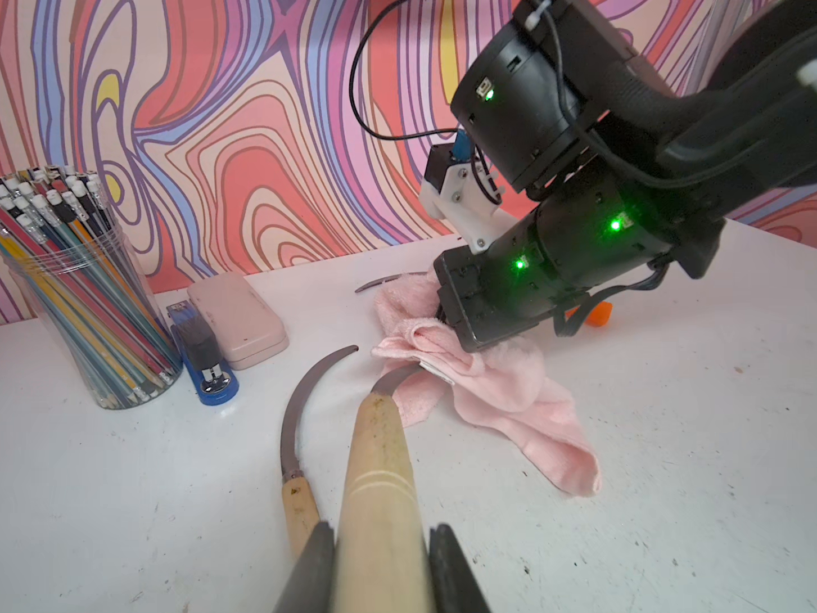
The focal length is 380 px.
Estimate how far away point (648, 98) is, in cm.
16.1
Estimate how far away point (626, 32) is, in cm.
58.4
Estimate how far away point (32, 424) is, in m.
0.353
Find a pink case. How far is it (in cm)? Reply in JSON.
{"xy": [251, 333], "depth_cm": 39.0}
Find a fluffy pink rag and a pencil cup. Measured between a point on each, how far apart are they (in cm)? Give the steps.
Fluffy pink rag: at (509, 399), depth ≈ 28.2 cm
Pencil cup: at (82, 284), depth ≈ 29.7 cm
Offset in the image plane ≈ 34.2 cm
Depth offset = 29.7 - 28.2 = 1.5 cm
Total distance = √(offset in the image plane² + depth offset²) = √(34.2² + 1.5²) = 34.2 cm
